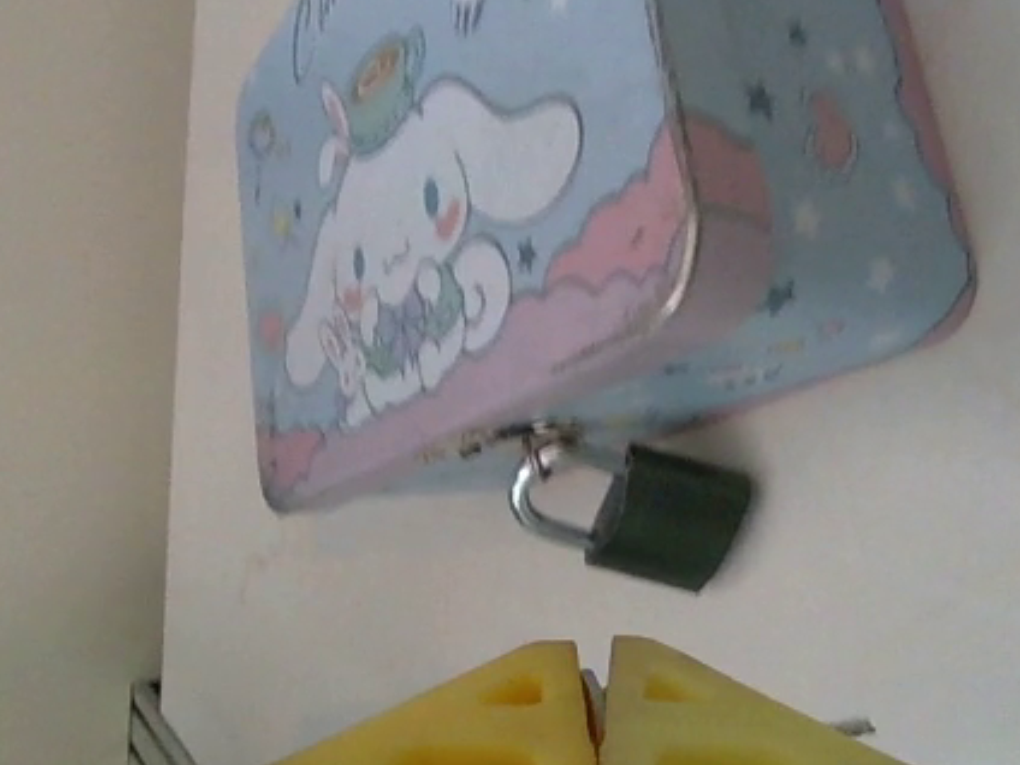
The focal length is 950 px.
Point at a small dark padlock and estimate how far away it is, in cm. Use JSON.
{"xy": [674, 511], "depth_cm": 20.6}
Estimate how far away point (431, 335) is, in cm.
18.1
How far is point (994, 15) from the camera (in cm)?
17.1
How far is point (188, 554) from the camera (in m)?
0.571
